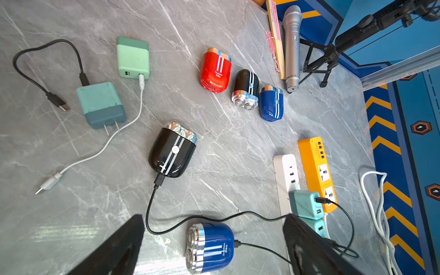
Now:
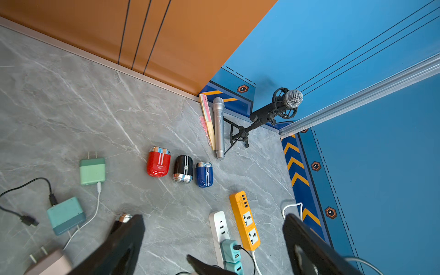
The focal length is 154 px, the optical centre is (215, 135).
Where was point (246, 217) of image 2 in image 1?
[322, 170]
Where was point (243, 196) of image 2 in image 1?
[319, 143]
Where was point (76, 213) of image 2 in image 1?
[113, 103]
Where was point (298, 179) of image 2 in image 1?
[380, 145]
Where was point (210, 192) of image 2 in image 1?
[275, 130]
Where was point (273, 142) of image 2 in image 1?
[354, 90]
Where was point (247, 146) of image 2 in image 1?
[323, 84]
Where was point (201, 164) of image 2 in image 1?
[269, 88]
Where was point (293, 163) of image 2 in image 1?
[376, 123]
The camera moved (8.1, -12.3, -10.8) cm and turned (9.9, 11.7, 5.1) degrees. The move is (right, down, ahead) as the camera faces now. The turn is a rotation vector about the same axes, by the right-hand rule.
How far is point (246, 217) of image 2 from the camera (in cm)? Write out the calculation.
Same point in image 1: (322, 170)
Lens distortion: small, but non-square pixels can throw off triangulation
Depth ≈ 49.0 cm
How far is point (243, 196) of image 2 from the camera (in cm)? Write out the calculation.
Same point in image 1: (319, 143)
Lens distortion: small
Without the rotation = (319, 143) rotated by (-9.9, -11.7, -5.1) degrees = (281, 161)
Disparity in x = 281 - 243 = 38 px
Pixels from centre = 281 - 215 = 66 px
Depth = (focal length * move right - pixels from centre * move ahead) / disparity = (154 * 8.1 - 66 * (-10.8)) / 38 = (1247.4 - (-712.8)) / 38 = 1960.2 / 38 = 51.6 cm
